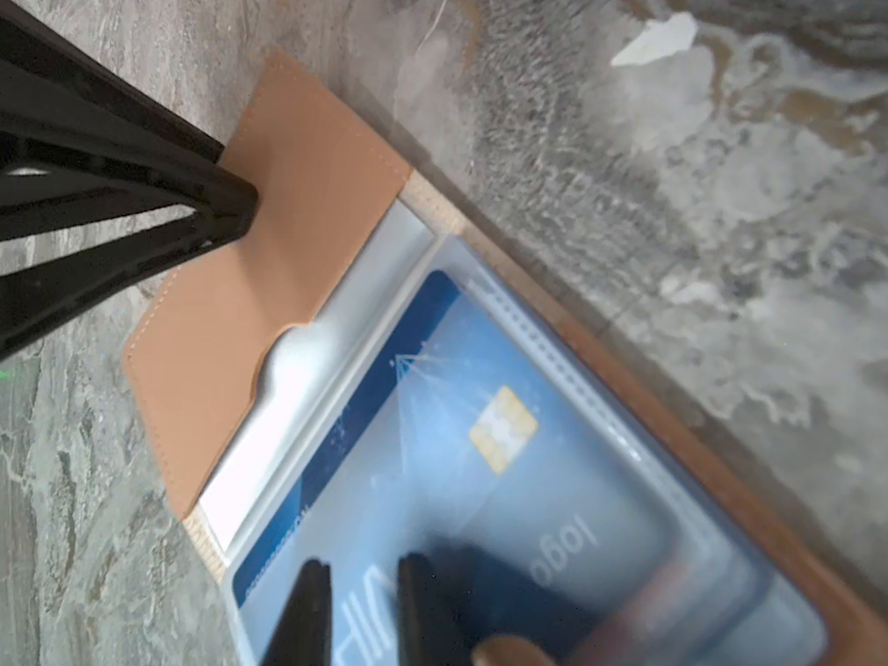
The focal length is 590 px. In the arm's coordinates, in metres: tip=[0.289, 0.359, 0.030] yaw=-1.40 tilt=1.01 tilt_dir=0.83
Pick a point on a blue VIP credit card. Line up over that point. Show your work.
Blue VIP credit card: pixel (485, 462)
Spot straight below the gripper: (400, 578)
Offset right in the picture ≈ 0.018 m
Offset up in the picture ≈ 0.018 m
Picture right, in the arm's axes = (cos(yaw), sin(yaw)) = (cos(-1.40), sin(-1.40)) = (0.170, -0.985)
Picture up, in the arm's axes = (-sin(yaw), cos(yaw)) = (0.985, 0.170)
Move = offset right × picture right + offset up × picture up = 0.018 × (0.170, -0.985) + 0.018 × (0.985, 0.170) = (0.021, -0.015) m
Goal = tip + move = (0.289, 0.359) + (0.021, -0.015) = (0.310, 0.344) m
Length of the move = √(0.021² + (-0.015)²) = 0.026 m
Lined up before the move (within 0.02 m)? 0.026 ≥ 0.02, so no
